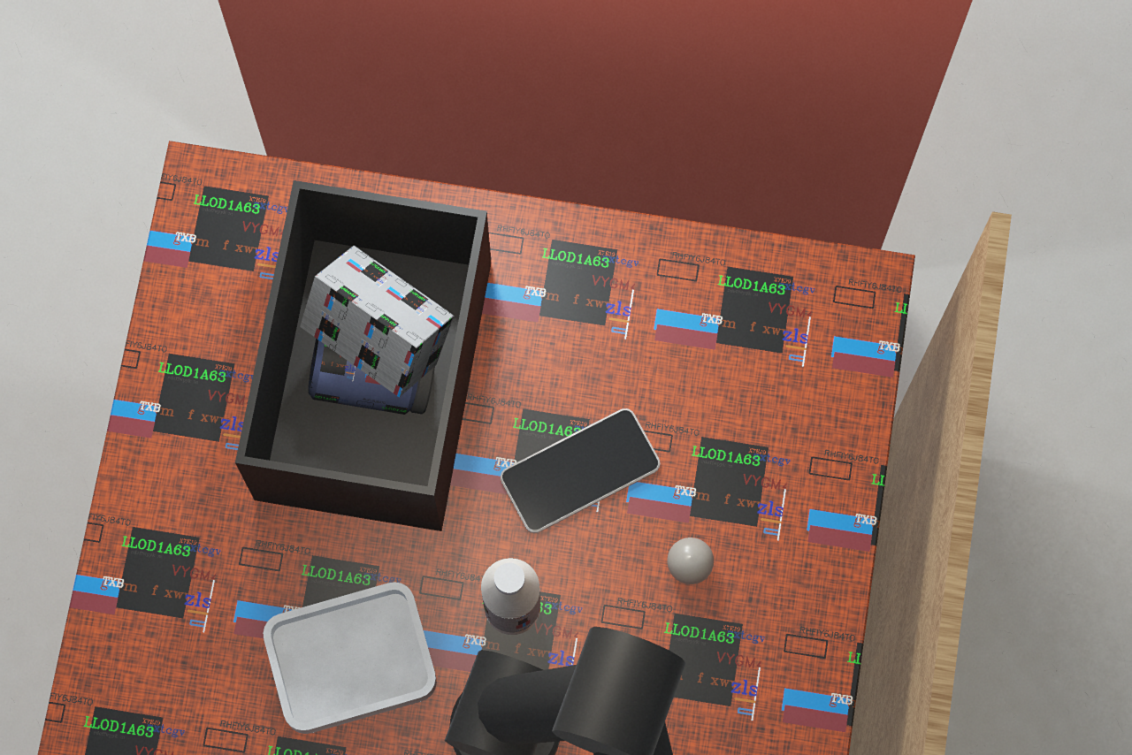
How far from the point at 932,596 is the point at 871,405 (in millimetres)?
223

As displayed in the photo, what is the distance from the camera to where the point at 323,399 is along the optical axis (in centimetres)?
275.4

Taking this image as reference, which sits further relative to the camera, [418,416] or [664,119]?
[664,119]

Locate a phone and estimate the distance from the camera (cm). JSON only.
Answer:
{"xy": [579, 470], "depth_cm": 279.1}

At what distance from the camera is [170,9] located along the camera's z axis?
3.79 meters

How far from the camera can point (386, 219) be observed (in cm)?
275.3

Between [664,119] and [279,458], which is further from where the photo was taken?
[664,119]

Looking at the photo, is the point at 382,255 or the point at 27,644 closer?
the point at 382,255

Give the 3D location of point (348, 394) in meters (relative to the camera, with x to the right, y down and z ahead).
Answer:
(-0.225, 0.018, 2.743)

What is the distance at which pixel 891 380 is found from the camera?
9.269 ft

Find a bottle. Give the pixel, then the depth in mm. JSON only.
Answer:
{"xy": [511, 596], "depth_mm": 2623}

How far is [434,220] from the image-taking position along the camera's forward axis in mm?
2729

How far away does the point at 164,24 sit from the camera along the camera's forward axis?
3.78 m

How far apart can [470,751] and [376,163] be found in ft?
3.90

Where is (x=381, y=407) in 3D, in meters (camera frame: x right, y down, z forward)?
(-0.191, 0.031, 2.759)

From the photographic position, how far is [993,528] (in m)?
3.59

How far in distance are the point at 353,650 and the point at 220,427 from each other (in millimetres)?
279

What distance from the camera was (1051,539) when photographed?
358.4 cm

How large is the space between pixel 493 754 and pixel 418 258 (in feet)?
1.93
